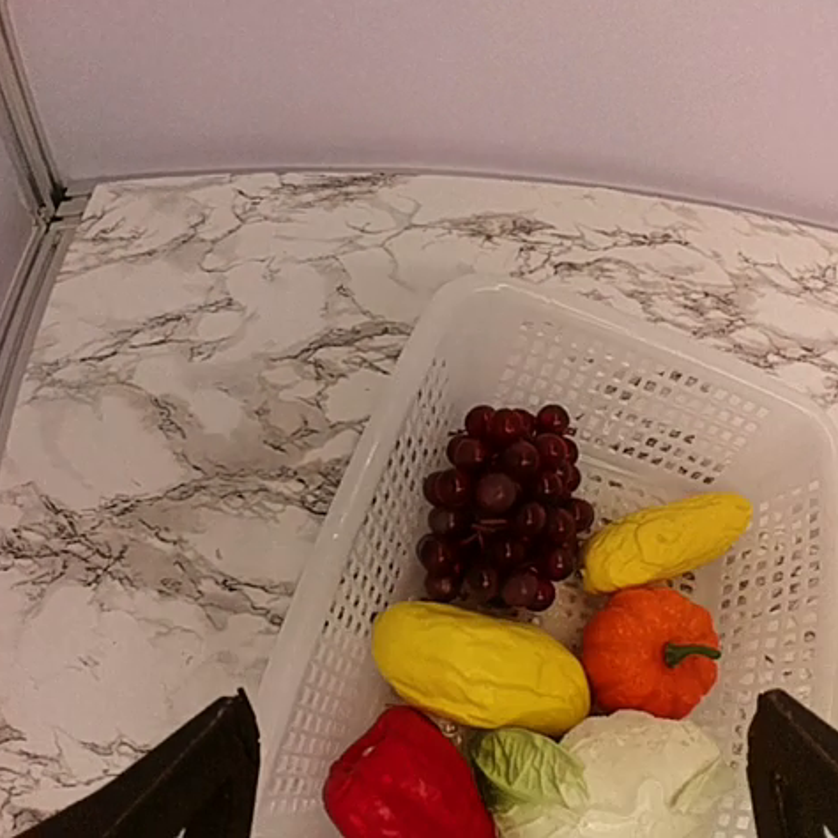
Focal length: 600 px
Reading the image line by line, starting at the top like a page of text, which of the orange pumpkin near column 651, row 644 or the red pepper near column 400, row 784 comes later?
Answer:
the red pepper
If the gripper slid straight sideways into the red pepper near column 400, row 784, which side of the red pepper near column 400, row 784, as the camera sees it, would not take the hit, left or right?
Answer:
left
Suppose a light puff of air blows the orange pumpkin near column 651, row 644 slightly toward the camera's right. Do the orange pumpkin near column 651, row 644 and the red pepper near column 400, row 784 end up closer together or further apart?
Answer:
further apart
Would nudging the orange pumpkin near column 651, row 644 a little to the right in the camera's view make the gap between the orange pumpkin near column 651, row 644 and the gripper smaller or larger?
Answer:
larger
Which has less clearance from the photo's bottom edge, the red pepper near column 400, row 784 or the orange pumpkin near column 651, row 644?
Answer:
the red pepper
